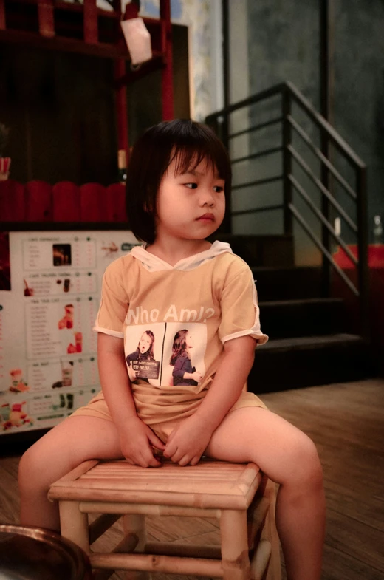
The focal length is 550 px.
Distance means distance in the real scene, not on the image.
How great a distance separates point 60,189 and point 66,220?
13cm

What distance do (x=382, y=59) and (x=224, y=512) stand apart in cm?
467

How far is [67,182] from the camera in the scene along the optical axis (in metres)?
2.20

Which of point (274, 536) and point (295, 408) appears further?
point (295, 408)

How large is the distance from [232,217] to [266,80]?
116cm

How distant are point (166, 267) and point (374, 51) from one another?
14.1 ft

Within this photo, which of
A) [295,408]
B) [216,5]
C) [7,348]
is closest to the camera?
[7,348]

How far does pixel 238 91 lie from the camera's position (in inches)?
179

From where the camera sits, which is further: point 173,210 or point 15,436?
point 15,436

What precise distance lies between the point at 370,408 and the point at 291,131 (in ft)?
7.78

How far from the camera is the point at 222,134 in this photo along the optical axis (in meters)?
4.47

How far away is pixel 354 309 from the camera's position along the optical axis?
11.6ft

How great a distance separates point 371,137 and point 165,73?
8.96ft

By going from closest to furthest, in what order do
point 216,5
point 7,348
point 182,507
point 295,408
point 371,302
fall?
point 182,507 → point 7,348 → point 295,408 → point 371,302 → point 216,5

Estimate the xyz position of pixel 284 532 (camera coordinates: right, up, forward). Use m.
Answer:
(0.14, -0.36, 0.82)

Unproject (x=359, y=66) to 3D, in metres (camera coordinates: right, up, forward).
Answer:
(1.36, 1.81, 4.43)

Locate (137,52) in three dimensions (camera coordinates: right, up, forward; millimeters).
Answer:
(-223, 977, 2240)

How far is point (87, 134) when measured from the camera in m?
3.57

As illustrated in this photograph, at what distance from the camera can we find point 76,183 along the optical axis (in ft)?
11.5

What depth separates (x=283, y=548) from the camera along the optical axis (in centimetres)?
84

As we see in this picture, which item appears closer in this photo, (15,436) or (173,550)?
(173,550)

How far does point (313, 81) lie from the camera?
440 cm

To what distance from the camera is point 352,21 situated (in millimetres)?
4383
